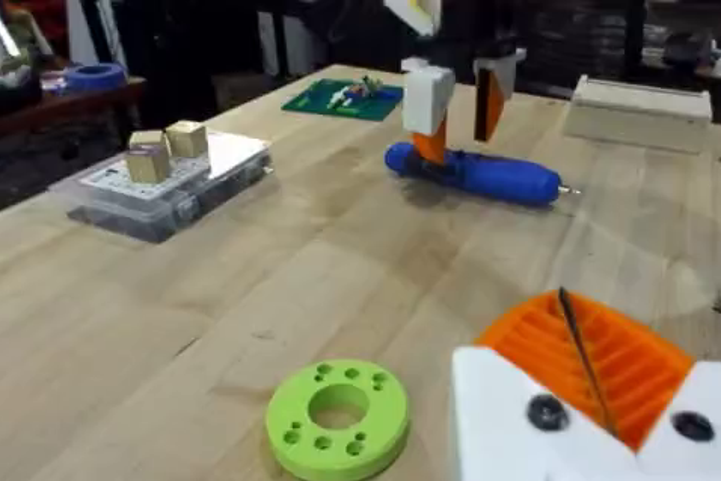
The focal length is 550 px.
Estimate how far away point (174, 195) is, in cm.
54.8
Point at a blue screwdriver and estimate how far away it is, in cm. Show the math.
Position in the image: (510, 180)
Edges: (385, 157), (578, 192)
Size in pixels = √((578 − 385)² + (192 − 157)²) = 196 px
True size ≈ 23.3 cm
Depth = focal length × true size ÷ size in pixels = 550 × 23.3 ÷ 196 = 65.4 cm
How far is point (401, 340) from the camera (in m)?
0.428
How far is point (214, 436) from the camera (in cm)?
34.9
